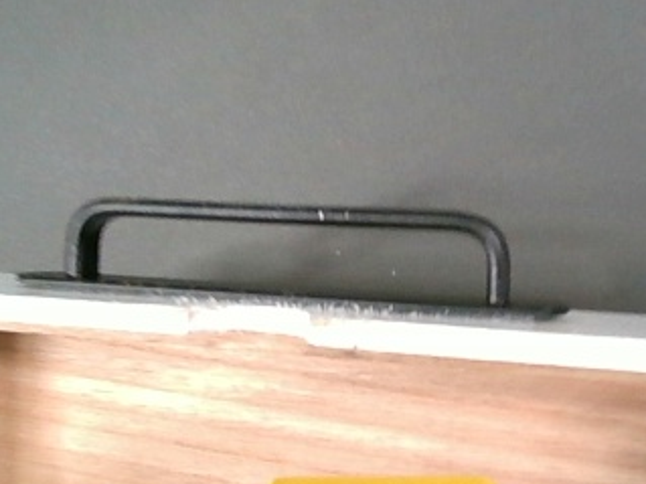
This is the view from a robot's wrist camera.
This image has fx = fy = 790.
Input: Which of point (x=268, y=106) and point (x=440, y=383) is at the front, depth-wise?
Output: Point (x=440, y=383) is closer to the camera.
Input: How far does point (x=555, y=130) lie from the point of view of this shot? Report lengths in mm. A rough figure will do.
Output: It's roughly 377 mm from the lens.
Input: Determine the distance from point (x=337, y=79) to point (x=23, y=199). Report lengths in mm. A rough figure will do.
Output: Just about 191 mm.
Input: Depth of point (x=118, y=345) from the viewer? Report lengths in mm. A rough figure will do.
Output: About 332 mm from the camera.
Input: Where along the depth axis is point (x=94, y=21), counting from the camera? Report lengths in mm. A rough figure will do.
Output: 439 mm or so.
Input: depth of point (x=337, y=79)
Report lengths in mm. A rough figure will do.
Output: Around 406 mm.
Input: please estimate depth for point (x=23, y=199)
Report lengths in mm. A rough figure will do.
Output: Estimated at 461 mm.
